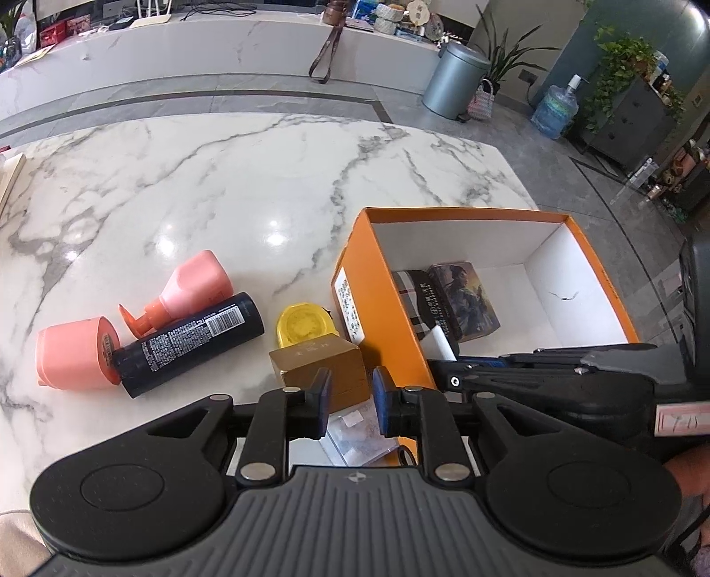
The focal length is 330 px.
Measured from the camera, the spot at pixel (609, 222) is 1616 millimetres away.
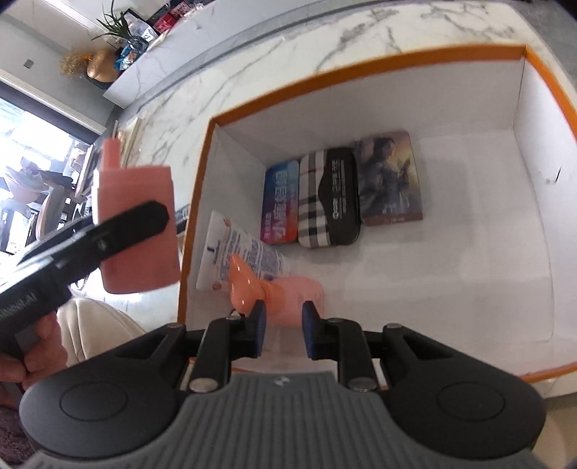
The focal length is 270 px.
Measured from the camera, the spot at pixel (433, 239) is 215 millimetres away.
